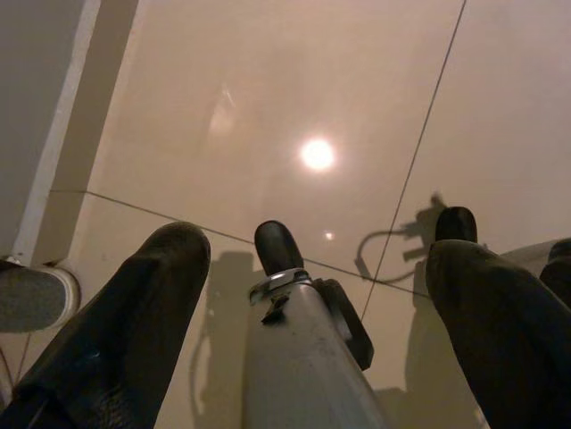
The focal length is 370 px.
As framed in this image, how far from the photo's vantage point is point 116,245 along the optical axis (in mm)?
632

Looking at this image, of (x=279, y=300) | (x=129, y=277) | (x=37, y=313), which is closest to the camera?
(x=129, y=277)

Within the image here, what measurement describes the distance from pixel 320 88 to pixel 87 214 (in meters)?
0.456

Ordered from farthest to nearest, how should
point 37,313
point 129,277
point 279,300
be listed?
1. point 37,313
2. point 279,300
3. point 129,277

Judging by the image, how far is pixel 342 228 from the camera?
646mm

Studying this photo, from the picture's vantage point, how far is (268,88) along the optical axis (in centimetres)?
61.4

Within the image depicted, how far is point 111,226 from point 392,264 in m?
0.500

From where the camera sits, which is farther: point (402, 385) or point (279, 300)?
point (402, 385)

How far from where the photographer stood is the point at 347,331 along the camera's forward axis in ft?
0.870

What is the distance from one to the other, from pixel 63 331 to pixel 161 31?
0.656m

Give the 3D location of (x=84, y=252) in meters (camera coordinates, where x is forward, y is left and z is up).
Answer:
(0.625, 0.351, -0.062)

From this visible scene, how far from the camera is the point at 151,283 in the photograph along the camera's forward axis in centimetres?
7.0

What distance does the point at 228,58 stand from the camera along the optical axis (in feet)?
2.002

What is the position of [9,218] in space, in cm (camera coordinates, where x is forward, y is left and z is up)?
(47.9, 36.9, -0.3)

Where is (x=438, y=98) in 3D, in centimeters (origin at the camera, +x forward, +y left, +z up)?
(62.9, -26.3, 20.5)

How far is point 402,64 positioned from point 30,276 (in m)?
0.689

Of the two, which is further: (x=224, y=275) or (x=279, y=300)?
(x=224, y=275)

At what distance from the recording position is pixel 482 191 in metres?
0.641

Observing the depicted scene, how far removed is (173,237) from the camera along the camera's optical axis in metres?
0.086

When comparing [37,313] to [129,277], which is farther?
[37,313]

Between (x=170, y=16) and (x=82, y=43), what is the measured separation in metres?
0.164

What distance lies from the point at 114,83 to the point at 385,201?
49.3cm

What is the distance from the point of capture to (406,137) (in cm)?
63.3
